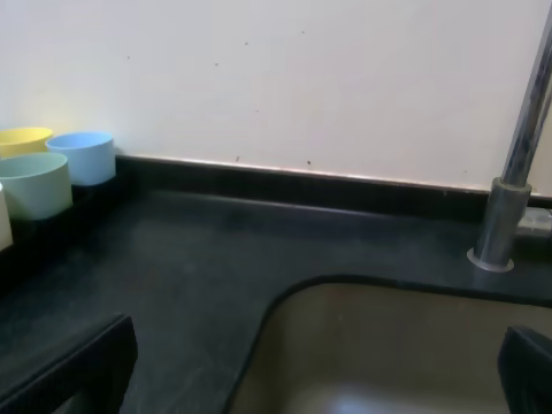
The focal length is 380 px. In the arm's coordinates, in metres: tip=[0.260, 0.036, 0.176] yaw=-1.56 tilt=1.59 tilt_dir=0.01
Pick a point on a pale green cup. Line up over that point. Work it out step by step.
Pale green cup: at (32, 176)
Spot straight below the gripper: below the image
Gap right in the image ≈ -0.290 m
Gap up in the image ≈ 0.265 m
Image right, in the arm's axes = (cos(yaw), sin(yaw)) = (cos(-1.56), sin(-1.56)) = (0.011, -1.000)
Image up, in the arm's axes = (-sin(yaw), cos(yaw)) = (1.000, 0.011)
Move = gap right · image right + gap up · image up = -0.290 · (0.011, -1.000) + 0.265 · (1.000, 0.011) = (0.262, 0.293) m
New position = tip + move = (0.260, 0.036) + (0.262, 0.293) = (0.522, 0.329) m
Length of the move = √(0.262² + 0.293²) = 0.393 m
Lined up to begin with (within 0.02 m)? 0.393 ≥ 0.02, so no
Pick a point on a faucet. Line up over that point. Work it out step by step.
Faucet: at (513, 220)
Spot straight below the gripper: below the image
Gap right in the image ≈ 0.188 m
Gap up in the image ≈ 0.257 m
Image right, in the arm's axes = (cos(yaw), sin(yaw)) = (cos(-1.56), sin(-1.56)) = (0.011, -1.000)
Image up, in the arm's axes = (-sin(yaw), cos(yaw)) = (1.000, 0.011)
Move = gap right · image right + gap up · image up = 0.188 · (0.011, -1.000) + 0.257 · (1.000, 0.011) = (0.259, -0.185) m
New position = tip + move = (0.260, 0.036) + (0.259, -0.185) = (0.519, -0.149) m
Length of the move = √(0.259² + (-0.185)²) = 0.318 m
Lined up to begin with (within 0.02 m)? 0.318 ≥ 0.02, so no
